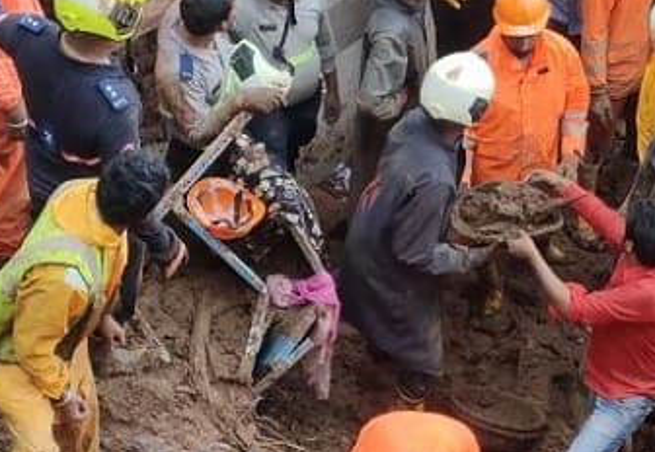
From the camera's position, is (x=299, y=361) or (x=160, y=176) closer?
(x=160, y=176)

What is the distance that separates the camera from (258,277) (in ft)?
24.2

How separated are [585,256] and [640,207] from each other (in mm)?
1987

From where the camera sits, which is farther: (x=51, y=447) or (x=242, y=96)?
(x=242, y=96)

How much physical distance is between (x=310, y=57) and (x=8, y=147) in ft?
5.04

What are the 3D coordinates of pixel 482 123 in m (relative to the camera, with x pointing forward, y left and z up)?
(7.68, -0.74, 0.49)

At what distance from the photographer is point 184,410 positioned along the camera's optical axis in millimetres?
6831

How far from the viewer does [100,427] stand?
6.58 metres

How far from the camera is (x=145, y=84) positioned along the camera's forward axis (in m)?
8.37

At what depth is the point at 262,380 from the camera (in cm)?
730

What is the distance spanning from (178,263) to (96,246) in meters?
1.12

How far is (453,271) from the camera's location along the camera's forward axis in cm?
701

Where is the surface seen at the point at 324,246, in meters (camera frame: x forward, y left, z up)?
(8.63, 0.01, -0.11)

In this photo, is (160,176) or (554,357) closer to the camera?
(160,176)

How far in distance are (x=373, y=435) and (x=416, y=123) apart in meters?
1.49

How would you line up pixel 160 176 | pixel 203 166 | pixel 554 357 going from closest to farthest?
pixel 160 176 → pixel 203 166 → pixel 554 357

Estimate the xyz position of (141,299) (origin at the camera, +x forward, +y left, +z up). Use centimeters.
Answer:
(733, 84, -33)

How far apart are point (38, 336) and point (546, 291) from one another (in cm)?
226

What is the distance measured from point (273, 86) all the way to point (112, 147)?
0.92m

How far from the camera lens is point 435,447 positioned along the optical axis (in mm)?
5976

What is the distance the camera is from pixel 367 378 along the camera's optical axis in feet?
25.9

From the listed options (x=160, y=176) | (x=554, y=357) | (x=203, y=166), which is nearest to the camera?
(x=160, y=176)

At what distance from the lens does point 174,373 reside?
277 inches
